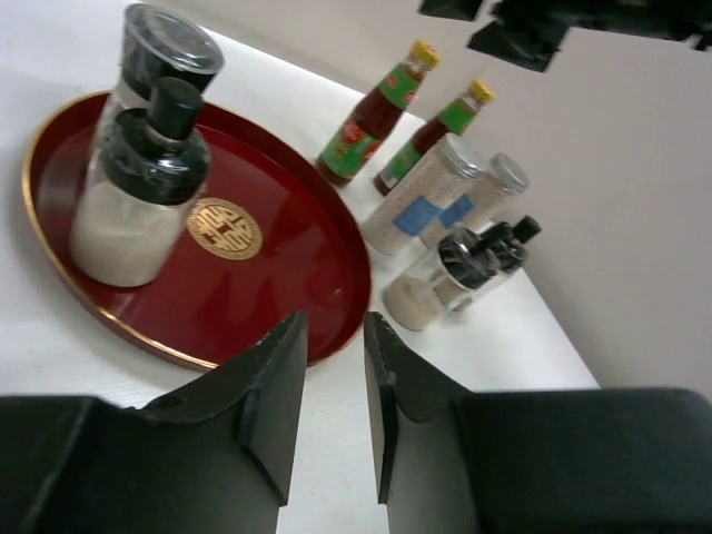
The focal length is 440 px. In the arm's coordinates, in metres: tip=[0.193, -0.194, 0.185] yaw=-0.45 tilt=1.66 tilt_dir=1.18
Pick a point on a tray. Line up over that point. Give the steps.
Tray: pixel (218, 295)
Going straight down, the gripper lands at: (164, 476)
Offset right in the picture ≈ 0.000 m
Offset up in the picture ≈ 0.139 m
Picture right, in the arm's axes = (cos(yaw), sin(yaw)) = (cos(-0.45), sin(-0.45)) = (0.900, -0.435)
Picture up, in the arm's axes = (-sin(yaw), cos(yaw)) = (0.435, 0.900)
Move = offset right × picture right + offset up × picture up = 0.000 × (0.900, -0.435) + 0.139 × (0.435, 0.900) = (0.060, 0.125) m
New position = tip + move = (0.193, -0.194) + (0.060, 0.125) = (0.253, -0.069) m
Length of the move = √(0.060² + 0.125²) = 0.139 m
Lined up before moving (within 0.02 m)? 0.139 ≥ 0.02, so no
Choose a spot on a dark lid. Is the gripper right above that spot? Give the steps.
Dark lid: pixel (176, 102)
Going straight down, the gripper lands at: (164, 476)
Offset right in the picture ≈ -0.082 m (as if seen from straight overhead; perspective puts the point's pixel right of the landing spot)
Offset up in the picture ≈ 0.122 m
Picture right, in the arm's axes = (cos(yaw), sin(yaw)) = (cos(-0.45), sin(-0.45)) = (0.900, -0.435)
Picture up, in the arm's axes = (-sin(yaw), cos(yaw)) = (0.435, 0.900)
Move = offset right × picture right + offset up × picture up = -0.082 × (0.900, -0.435) + 0.122 × (0.435, 0.900) = (-0.021, 0.145) m
New position = tip + move = (0.193, -0.194) + (-0.021, 0.145) = (0.172, -0.049) m
Length of the move = √((-0.021)² + 0.145²) = 0.147 m
Lined up (within 0.02 m)? 0.147 ≥ 0.02, so no
